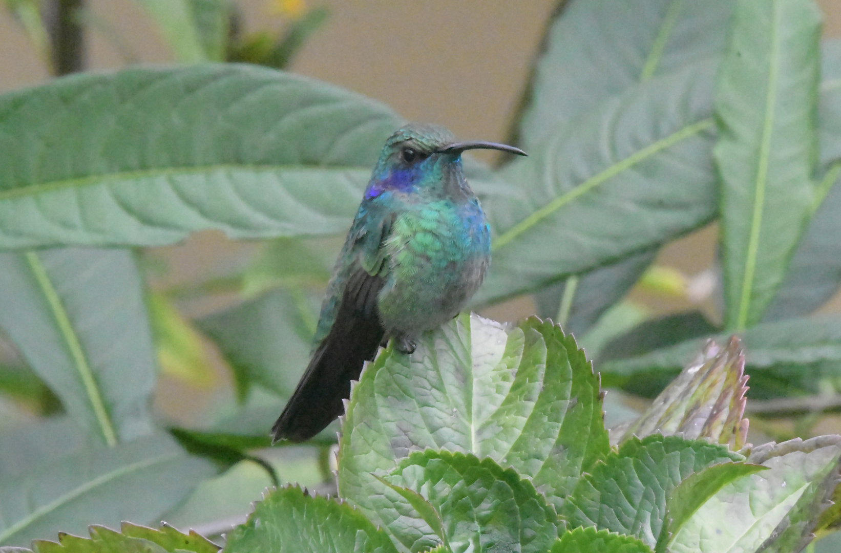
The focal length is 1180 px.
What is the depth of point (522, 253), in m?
0.365
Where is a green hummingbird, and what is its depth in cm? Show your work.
Location: (395, 270)
Edges: (297, 441), (463, 144)
Apparent span = √((463 - 297)² + (441 - 144)²) = 340 px
Actual span ≈ 8.6 cm
Distance = focal length · actual span / apparent span = 1180 · 8.6 / 340 = 29.8 cm
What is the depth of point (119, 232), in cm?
30.7
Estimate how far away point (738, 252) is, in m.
0.376
